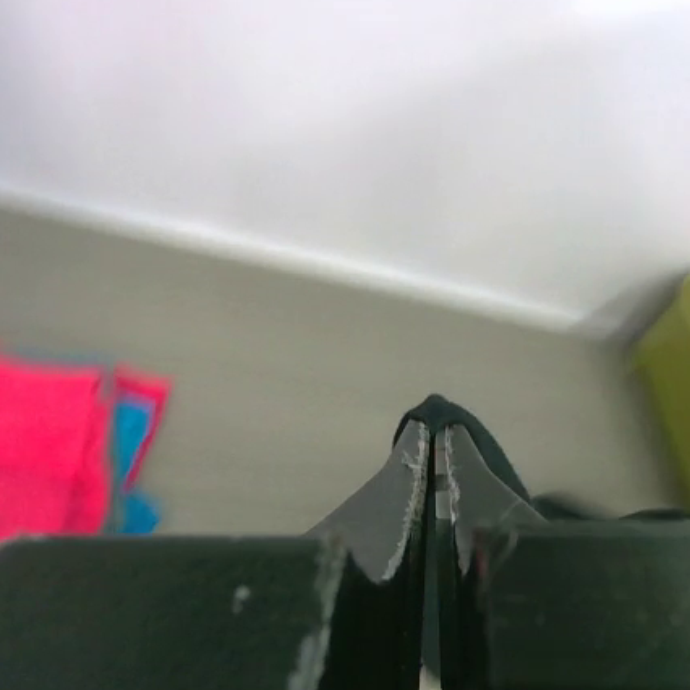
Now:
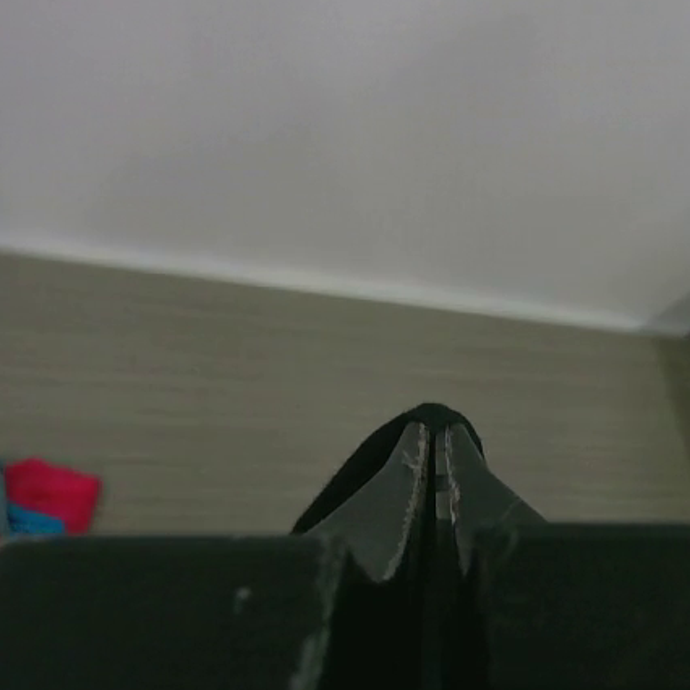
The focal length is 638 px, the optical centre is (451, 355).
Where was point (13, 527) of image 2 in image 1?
[111, 416]
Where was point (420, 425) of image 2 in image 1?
on the gripper
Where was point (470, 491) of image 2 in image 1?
on the gripper
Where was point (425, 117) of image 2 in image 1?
[425, 140]
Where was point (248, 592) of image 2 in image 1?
on the gripper
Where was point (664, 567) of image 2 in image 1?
on the gripper
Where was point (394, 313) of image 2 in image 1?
[385, 299]
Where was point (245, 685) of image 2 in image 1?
on the gripper
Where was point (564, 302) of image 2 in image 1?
[516, 300]
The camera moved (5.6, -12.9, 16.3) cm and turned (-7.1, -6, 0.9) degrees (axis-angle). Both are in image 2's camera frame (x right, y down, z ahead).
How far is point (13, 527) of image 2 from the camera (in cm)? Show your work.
Same point in image 1: (111, 416)
Lens distortion: small
With the camera's turn undone = (111, 416) rotated by (7.1, 6, -0.9) degrees = (194, 340)
Parallax in y = 340 − 527 = -187 px
Pixels from centre = 340 − 355 = -15 px
Depth = (focal length × move down − pixels from centre × move ahead) ÷ parallax = (638 × (-12.9) − (-15) × 16.3) ÷ (-187) = (-8230.2 − (-244.5)) ÷ (-187) = -7985.7 ÷ (-187) = 42.7 cm
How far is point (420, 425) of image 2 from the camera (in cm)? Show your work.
Same point in image 1: it moves with the camera, so can't triangulate
Estimated depth ≈ 13.9 cm
